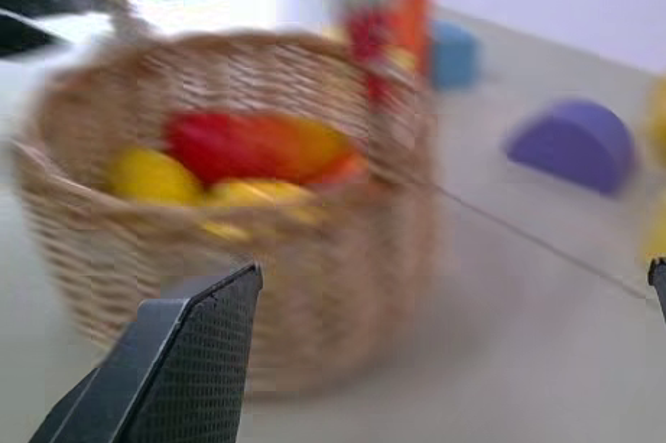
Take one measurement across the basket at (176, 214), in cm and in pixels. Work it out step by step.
True span ≈ 16.0 cm
Opposite edges: (29, 218), (436, 209)
Span in pixels = sqrt((436 - 29)^2 + (218 - 209)^2) = 407 px
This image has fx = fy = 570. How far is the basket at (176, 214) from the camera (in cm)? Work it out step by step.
Distance from the camera = focal length * true span / span in pixels = 570 * 16.0 / 407 = 22.4 cm
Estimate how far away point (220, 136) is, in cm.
33.0
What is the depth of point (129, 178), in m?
0.294
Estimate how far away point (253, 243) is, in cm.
18.5
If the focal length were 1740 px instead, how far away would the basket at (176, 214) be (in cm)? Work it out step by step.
Distance from the camera = focal length * true span / span in pixels = 1740 * 16.0 / 407 = 68.4 cm
